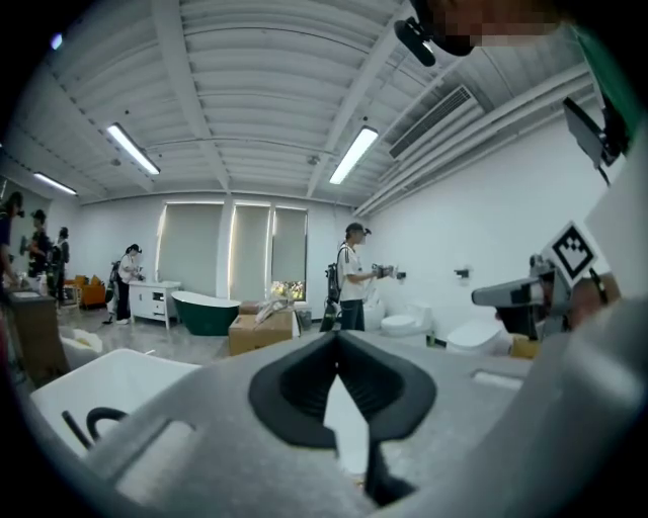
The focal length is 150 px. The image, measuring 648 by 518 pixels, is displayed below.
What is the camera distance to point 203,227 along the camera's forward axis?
2647 mm

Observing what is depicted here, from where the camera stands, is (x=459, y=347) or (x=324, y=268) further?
(x=324, y=268)

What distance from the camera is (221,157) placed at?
1962mm

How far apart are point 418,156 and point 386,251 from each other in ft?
6.533

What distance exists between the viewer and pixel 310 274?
10.993ft

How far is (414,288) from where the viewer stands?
2.465 meters

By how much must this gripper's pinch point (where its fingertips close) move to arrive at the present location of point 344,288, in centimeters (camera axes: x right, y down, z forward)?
(14.9, 29.3, 146.7)

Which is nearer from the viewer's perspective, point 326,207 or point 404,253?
point 404,253

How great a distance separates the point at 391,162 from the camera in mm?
2290

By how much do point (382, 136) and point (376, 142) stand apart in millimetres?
261

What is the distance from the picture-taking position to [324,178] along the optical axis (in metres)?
2.837

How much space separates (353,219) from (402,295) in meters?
2.189

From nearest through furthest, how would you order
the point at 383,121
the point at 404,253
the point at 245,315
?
the point at 383,121, the point at 245,315, the point at 404,253

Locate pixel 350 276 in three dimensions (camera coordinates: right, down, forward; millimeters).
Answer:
(215, 213, 1547)

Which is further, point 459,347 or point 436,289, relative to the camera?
point 436,289

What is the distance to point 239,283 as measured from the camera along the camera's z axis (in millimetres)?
2843

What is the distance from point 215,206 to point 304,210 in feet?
6.582

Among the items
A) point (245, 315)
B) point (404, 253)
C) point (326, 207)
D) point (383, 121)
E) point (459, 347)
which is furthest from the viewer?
point (326, 207)

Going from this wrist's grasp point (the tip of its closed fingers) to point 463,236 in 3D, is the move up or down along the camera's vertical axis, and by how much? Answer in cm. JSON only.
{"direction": "up", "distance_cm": 32.0}

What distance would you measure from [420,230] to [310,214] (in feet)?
7.706

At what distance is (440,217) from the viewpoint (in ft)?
6.624

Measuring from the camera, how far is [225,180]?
7.897 feet

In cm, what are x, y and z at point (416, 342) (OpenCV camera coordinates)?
(122.0, 122.2, 181.9)

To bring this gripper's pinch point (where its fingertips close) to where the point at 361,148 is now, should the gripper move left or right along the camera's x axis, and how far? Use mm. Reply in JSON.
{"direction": "right", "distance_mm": 386}

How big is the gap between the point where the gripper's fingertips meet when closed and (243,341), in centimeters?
190.5

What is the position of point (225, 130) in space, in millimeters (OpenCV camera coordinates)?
(-1390, -1680, 1453)

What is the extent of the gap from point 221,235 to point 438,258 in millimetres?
3966
